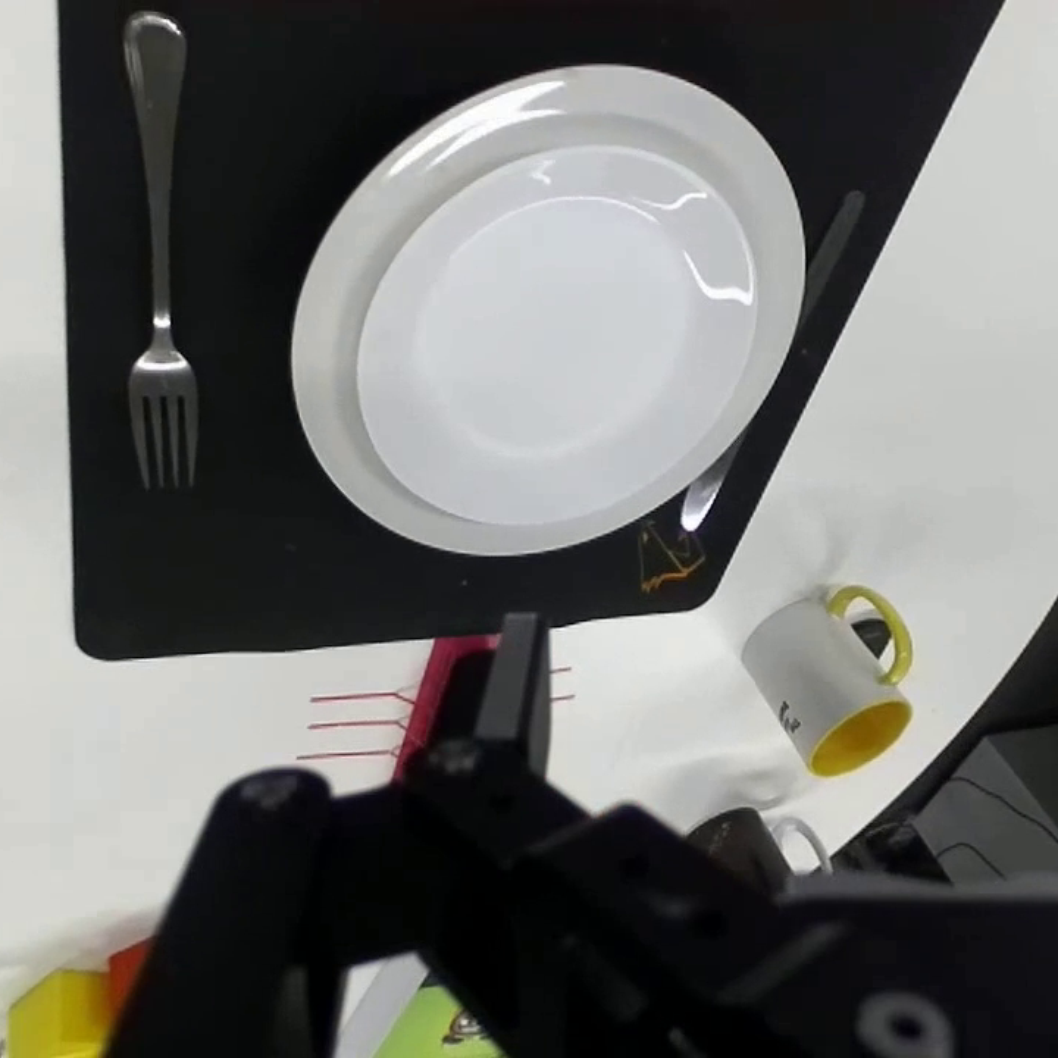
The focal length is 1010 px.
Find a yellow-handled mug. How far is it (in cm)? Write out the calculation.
Position in the image: (816, 678)
Edges: (797, 600), (888, 748)
Apparent size = √((888 − 797)² + (748 − 600)²) = 174 px
Real size ≈ 11.8 cm
Depth = focal length × real size ÷ apparent size = 1010 × 11.8 ÷ 174 = 68.5 cm
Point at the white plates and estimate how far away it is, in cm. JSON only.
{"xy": [551, 324], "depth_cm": 46.2}
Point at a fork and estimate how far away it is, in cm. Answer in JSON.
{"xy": [160, 281], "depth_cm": 37.8}
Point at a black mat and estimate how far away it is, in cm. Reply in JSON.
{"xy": [206, 589], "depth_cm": 48.9}
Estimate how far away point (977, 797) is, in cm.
277.2
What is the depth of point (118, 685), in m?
0.512
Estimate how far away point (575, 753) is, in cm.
73.1
